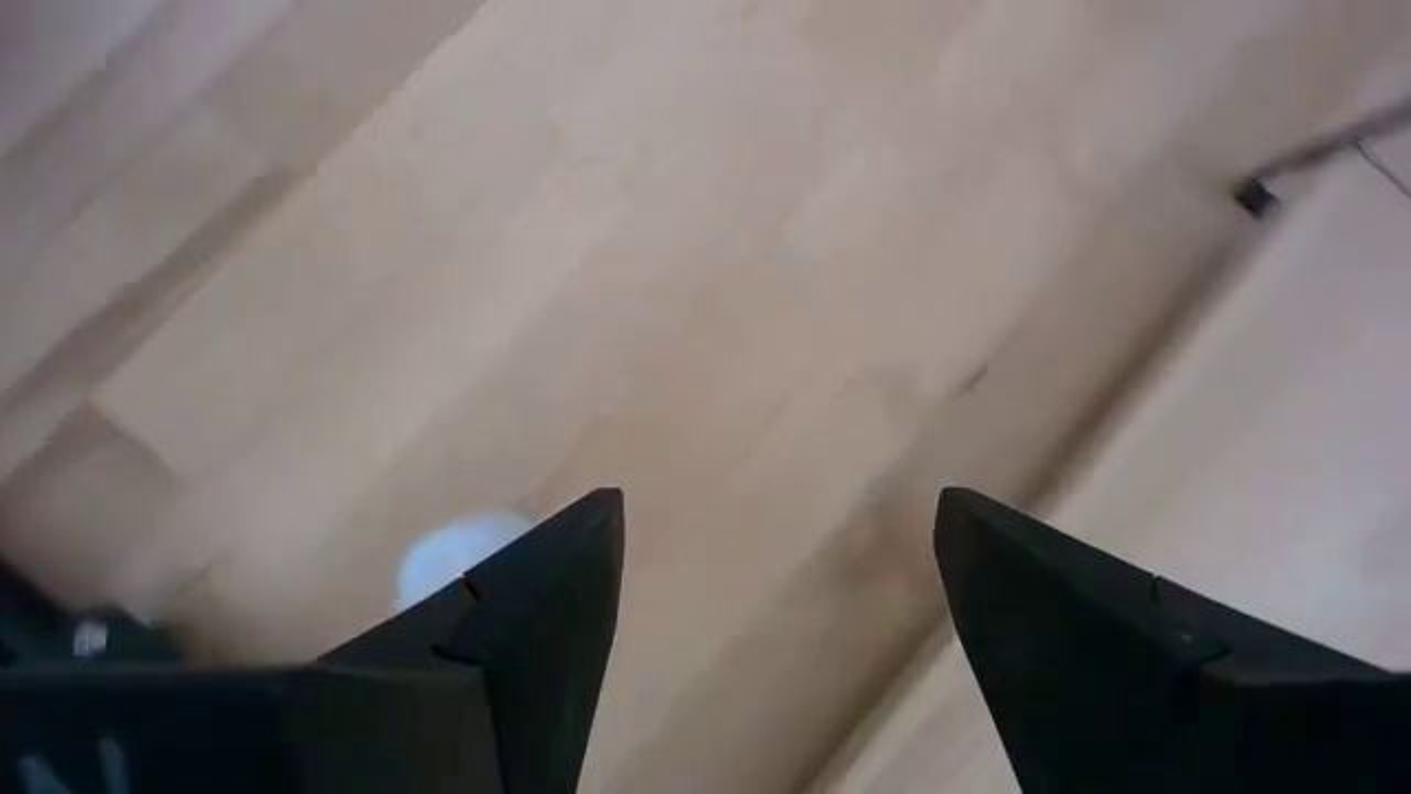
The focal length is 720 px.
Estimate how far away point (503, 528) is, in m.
0.267
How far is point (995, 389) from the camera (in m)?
0.287
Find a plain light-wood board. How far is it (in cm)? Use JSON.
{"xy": [741, 256], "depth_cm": 27.8}
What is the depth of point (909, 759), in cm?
23.4
